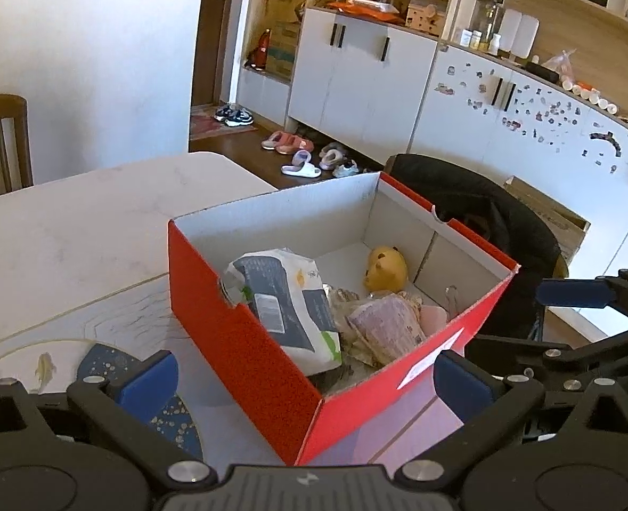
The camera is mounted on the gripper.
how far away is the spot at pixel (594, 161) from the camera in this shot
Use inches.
55.5 in
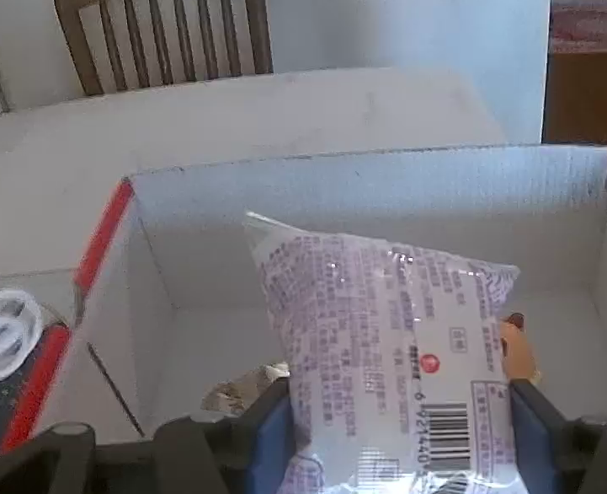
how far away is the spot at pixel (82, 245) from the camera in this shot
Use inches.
19.5 in
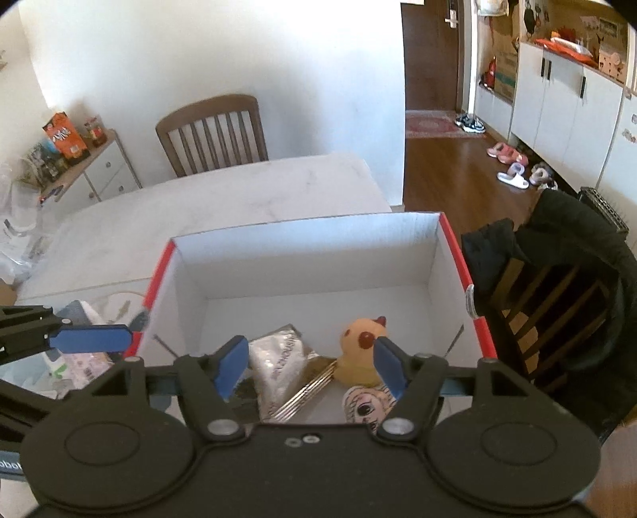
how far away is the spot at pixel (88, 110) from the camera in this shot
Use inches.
36.3 in
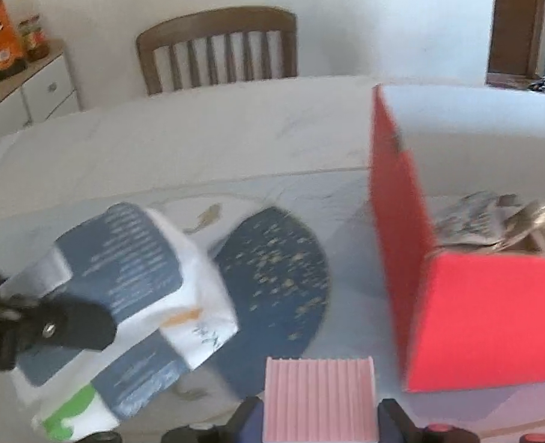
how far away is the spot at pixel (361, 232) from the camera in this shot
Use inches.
14.4 in
